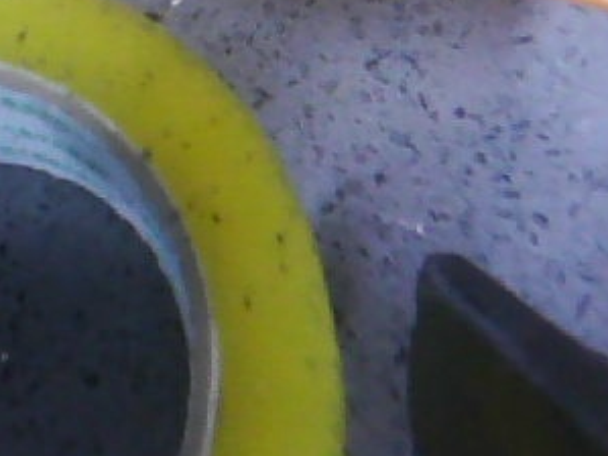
Prompt: Pick the farther one: the spot at [133, 353] or the spot at [53, 119].
Response: The spot at [133, 353].

Prompt: Estimate the distance between the camera and the spot at [232, 310].
Response: 12.7cm.

Prompt: How much distance separates the camera from the spot at [214, 302]?
Response: 12.7cm.

Prompt: What's the as-the-crow-flies distance from the spot at [511, 172] to the spot at [53, 119]?
Response: 8.6cm.

Prompt: Along the viewing direction, how far away is the spot at [350, 198]?
Response: 18.0cm.

Prompt: Find the depth of the spot at [312, 33].
Response: 18.5cm.

Prompt: From where this photo was taken, how far away is the spot at [511, 172]?
Response: 18.4cm.

Prompt: How far is the spot at [133, 353] to the spot at [214, 302]?
Response: 4.8cm.

